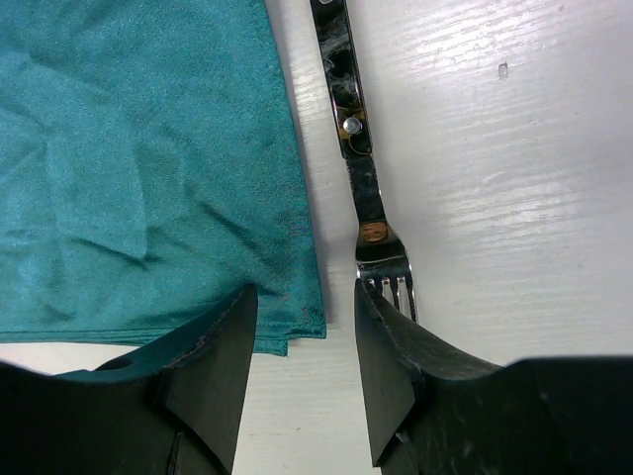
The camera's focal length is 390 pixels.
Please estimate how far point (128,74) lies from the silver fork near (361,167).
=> It comes to 110 millimeters.
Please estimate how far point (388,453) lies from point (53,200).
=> It comes to 199 millimeters.
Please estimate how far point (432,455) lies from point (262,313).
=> It comes to 139 millimeters.
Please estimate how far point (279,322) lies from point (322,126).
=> It comes to 94 millimeters.
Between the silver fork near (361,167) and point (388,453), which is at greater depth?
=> Probably the silver fork near (361,167).
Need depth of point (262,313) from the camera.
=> Estimated at 193 millimeters.
